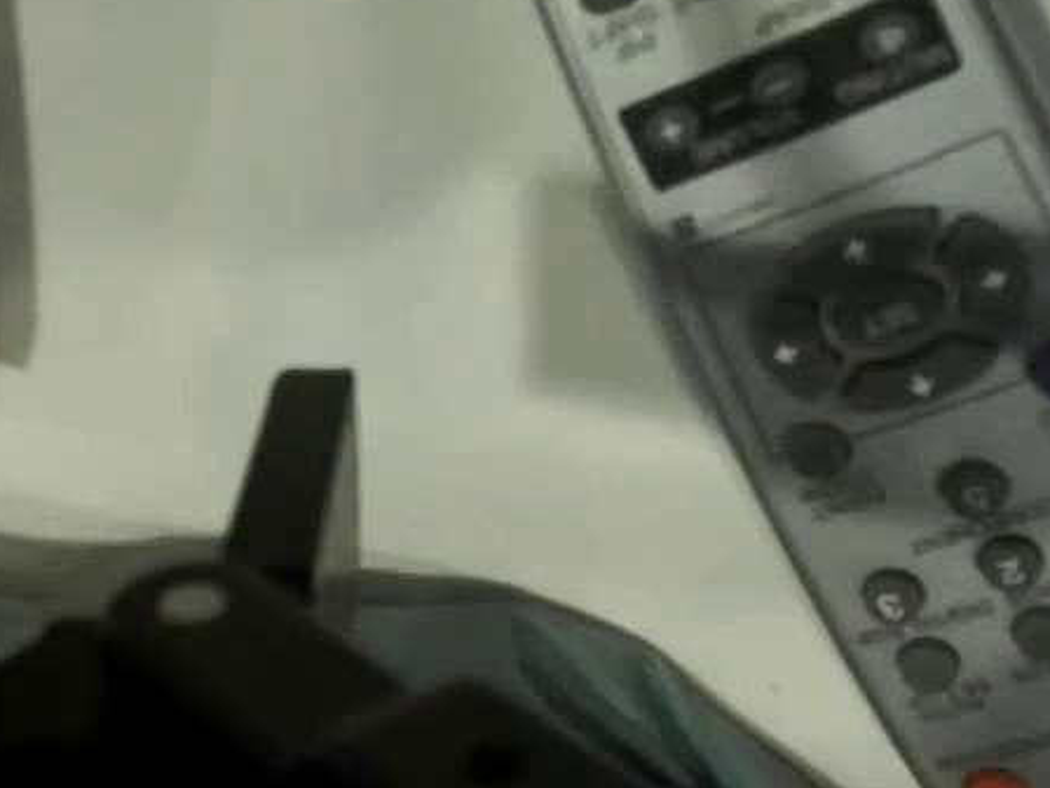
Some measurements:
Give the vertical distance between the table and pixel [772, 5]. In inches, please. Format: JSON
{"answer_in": 0.7}
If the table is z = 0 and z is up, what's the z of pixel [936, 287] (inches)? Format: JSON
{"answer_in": 0.7}
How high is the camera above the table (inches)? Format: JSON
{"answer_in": 7.7}
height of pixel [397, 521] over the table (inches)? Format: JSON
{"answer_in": 0.0}
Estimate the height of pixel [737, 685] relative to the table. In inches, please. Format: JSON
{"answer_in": 0.0}
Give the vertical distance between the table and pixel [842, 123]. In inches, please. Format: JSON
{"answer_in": 0.7}
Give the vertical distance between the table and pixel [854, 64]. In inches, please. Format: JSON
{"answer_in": 0.7}
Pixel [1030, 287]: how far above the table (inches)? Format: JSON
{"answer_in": 0.7}
